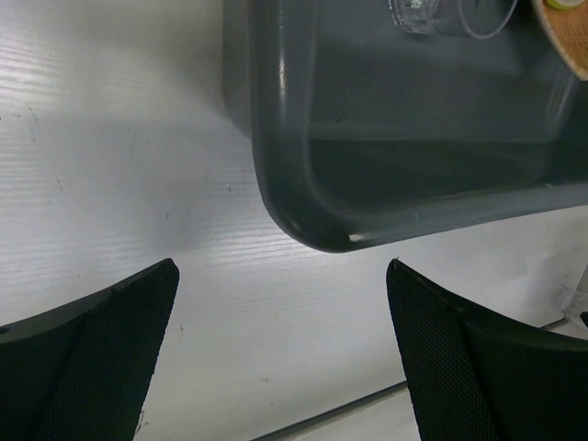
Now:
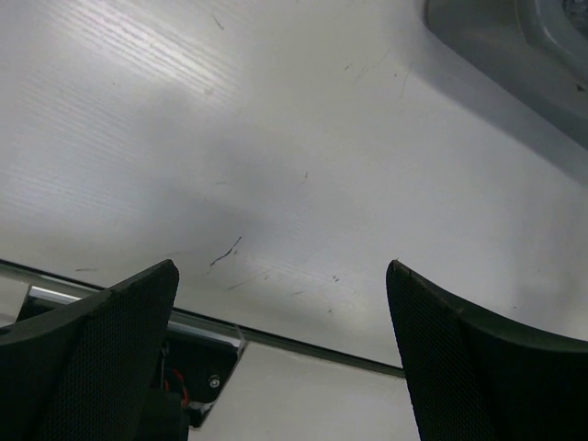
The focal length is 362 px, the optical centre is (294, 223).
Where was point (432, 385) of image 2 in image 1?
on the gripper
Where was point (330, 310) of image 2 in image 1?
[272, 404]
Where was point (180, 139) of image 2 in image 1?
hidden
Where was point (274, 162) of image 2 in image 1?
hidden
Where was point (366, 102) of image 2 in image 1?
[209, 234]
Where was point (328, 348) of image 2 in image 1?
[286, 427]
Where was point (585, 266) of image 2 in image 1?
[510, 227]
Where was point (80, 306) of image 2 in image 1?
on the gripper
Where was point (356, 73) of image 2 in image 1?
[180, 215]
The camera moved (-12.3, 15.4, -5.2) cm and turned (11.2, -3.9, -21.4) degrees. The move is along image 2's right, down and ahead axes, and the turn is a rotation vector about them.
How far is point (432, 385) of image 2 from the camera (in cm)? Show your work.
Match in image 1: it moves with the camera, so can't triangulate
Depth by eye ≈ 9.6 cm
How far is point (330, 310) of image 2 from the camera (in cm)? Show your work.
Match in image 1: (272, 404)
Lens distortion: small
With the camera's turn undone = (272, 404) rotated by (-11.2, 3.9, 21.4) degrees = (209, 480)
Shift in y = 480 - 310 = 170 px
Pixels from centre = 480 - 223 = 257 px
Depth = (focal length × move down - pixels from centre × move ahead) / shift = (362 × 15.4 - 257 × (-5.2)) / 170 = (5574.8 - (-1336.4)) / 170 = 6911.2 / 170 = 40.7 cm
